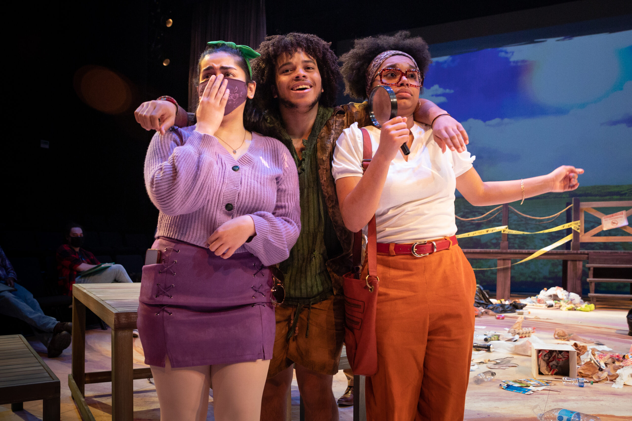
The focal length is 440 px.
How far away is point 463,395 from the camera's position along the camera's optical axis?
127cm

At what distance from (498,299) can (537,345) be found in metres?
3.96

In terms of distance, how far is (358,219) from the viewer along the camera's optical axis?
4.17 ft

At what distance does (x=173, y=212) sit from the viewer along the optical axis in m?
1.11

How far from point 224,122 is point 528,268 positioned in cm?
1794

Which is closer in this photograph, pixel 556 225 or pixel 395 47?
pixel 395 47

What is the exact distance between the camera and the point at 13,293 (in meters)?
4.20

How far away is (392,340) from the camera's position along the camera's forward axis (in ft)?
4.20

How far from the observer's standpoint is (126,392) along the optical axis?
1688 mm

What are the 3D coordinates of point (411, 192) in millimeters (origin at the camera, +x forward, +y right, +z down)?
(1333, 291, -56)

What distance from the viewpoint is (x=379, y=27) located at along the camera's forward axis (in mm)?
7016

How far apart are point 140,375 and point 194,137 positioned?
2037 mm

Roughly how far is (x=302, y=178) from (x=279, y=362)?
2.12ft

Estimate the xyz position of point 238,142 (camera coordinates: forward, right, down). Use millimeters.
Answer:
(1315, -233, -207)

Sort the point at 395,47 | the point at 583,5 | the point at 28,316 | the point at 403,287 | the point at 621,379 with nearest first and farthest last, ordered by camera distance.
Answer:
the point at 403,287, the point at 395,47, the point at 621,379, the point at 28,316, the point at 583,5

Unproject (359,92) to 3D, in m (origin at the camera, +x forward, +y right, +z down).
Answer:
(1.79, 0.18, -0.48)

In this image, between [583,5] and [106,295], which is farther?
[583,5]

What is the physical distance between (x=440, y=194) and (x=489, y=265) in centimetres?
1786

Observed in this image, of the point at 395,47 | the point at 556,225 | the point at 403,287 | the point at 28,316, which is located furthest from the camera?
the point at 556,225

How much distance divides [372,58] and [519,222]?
750 inches

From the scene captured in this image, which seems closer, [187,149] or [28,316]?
[187,149]

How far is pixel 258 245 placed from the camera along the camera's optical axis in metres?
1.15

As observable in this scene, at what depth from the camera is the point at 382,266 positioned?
134cm
